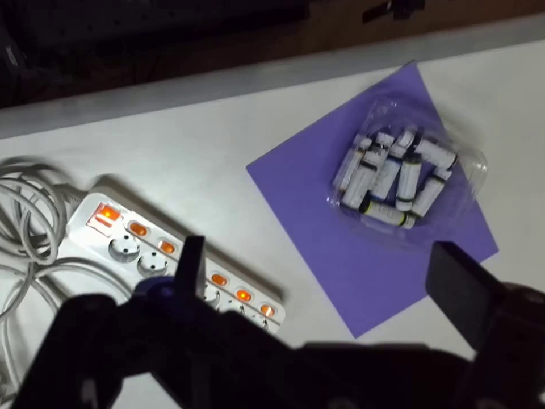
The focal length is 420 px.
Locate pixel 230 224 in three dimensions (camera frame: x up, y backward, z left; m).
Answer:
(-0.028, -0.570, 0.058)

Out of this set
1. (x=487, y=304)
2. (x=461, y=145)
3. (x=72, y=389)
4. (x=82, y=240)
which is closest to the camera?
(x=72, y=389)

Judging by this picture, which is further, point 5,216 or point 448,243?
point 5,216

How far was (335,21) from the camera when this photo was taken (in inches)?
49.70

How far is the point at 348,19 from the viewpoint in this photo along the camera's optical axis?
126.8cm

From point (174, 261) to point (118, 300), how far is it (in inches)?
4.19

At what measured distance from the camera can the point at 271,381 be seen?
0.076 m

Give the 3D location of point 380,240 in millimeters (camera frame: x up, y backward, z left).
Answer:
(-52, -618, -156)

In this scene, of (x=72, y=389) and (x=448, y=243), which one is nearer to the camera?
(x=72, y=389)

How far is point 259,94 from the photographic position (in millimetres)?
530

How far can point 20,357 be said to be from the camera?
22.24 inches

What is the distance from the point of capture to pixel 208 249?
1.880 feet

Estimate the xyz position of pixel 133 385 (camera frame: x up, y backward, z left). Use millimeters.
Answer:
(-272, -609, 209)

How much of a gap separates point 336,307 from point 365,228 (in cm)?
13.2

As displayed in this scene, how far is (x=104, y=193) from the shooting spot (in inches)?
19.25

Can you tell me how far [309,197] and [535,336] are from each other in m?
0.486

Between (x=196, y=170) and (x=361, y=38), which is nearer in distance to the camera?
(x=196, y=170)

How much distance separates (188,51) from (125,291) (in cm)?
84.6

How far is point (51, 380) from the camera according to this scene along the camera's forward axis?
7.9 centimetres

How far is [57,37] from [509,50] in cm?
57.0

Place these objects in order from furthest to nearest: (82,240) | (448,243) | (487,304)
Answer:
(82,240)
(448,243)
(487,304)

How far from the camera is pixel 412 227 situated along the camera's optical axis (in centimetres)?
60.9

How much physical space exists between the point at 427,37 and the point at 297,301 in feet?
1.326
